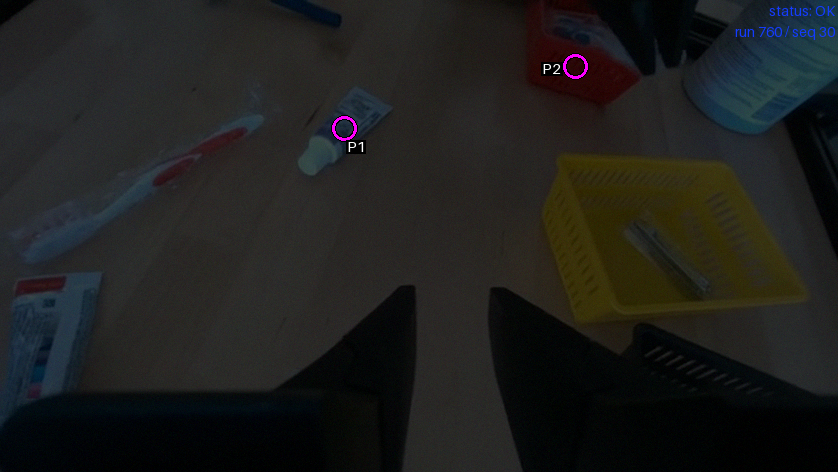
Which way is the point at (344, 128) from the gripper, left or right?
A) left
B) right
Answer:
A) left
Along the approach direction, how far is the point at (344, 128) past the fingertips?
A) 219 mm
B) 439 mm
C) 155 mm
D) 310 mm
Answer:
A) 219 mm
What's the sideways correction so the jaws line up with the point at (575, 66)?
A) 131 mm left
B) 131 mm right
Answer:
B) 131 mm right
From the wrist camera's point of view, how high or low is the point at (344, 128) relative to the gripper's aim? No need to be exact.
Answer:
19 mm up
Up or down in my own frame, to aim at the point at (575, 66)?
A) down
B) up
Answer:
B) up
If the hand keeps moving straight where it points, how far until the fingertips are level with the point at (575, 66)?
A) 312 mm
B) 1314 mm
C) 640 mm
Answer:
A) 312 mm
